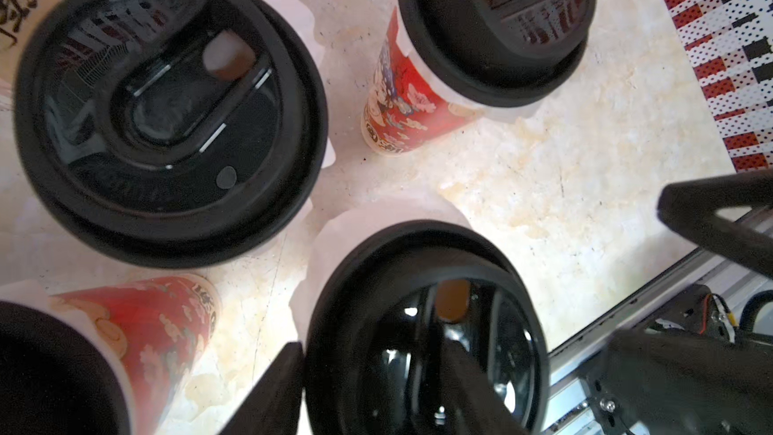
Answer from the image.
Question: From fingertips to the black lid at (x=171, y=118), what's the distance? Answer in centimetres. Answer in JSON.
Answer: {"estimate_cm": 9.0}

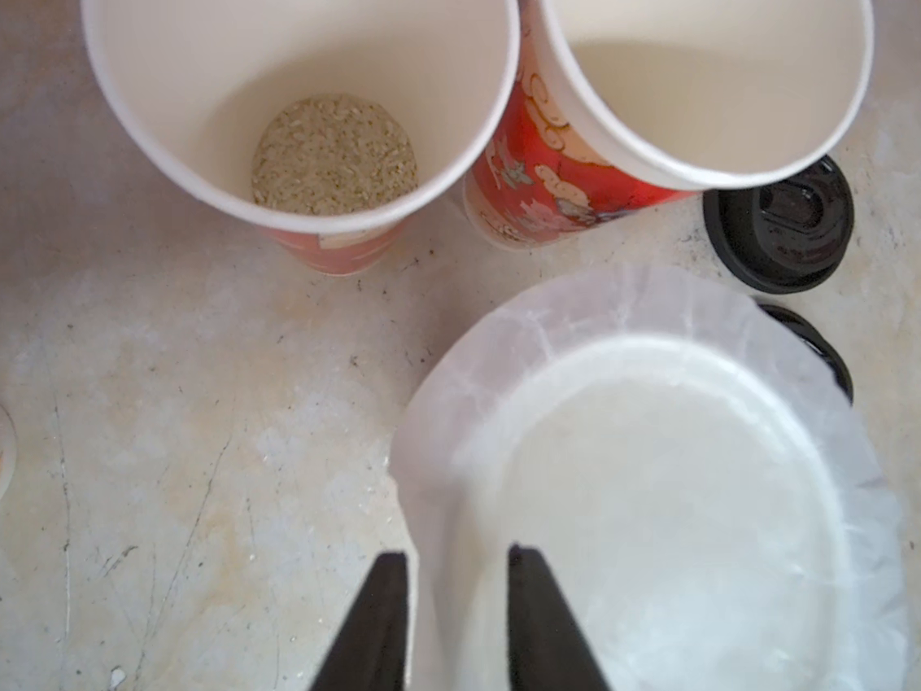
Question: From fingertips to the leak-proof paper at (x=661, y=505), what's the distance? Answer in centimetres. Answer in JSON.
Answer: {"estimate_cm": 4.5}

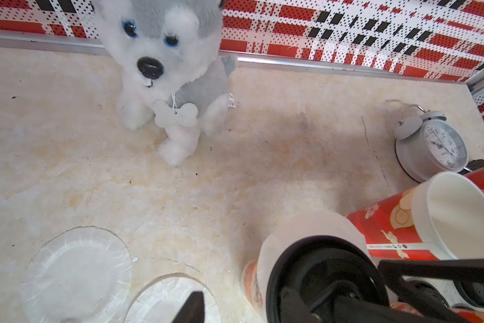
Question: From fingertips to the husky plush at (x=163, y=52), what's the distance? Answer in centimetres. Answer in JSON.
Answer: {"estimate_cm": 19.6}

